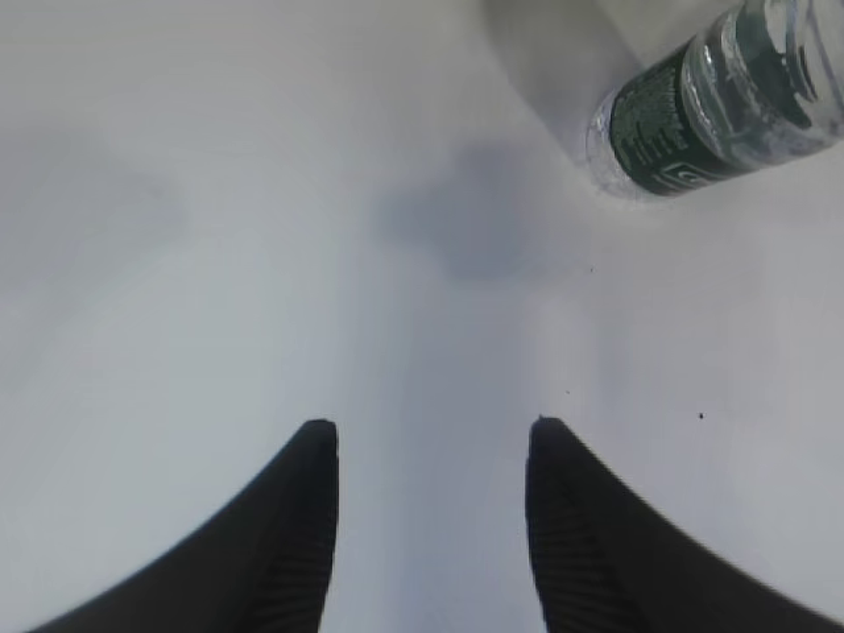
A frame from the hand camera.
sideways offset the bottle vs gripper
Use a full sentence.
In the left-right direction, the bottle is displaced from the claw by 10.6 centimetres to the right.
How far from the camera would you say the bottle is? Use a full sentence.
The distance between the camera and the bottle comes out to 22.0 centimetres.
For the bottle, give the up-or-down offset from the gripper's boresight in the wrist image. Use a full sentence.
In the gripper frame, the vertical correction needed to align with the bottle is 5.6 centimetres up.
